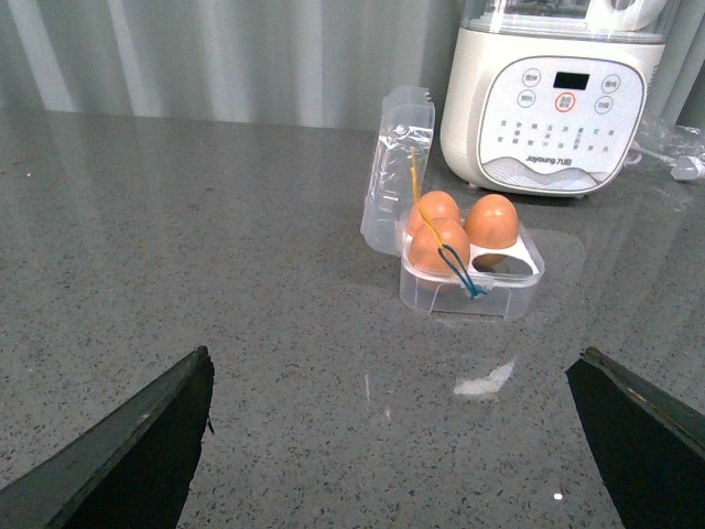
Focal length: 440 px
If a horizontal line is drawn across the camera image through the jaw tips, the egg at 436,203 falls above it.
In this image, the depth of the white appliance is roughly 0.413 metres.
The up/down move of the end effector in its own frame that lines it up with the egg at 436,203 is 0.051 metres down.
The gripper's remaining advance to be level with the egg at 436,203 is 0.233 metres.
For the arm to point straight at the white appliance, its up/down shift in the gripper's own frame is 0.022 metres up.
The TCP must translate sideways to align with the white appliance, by 0.182 metres to the right.
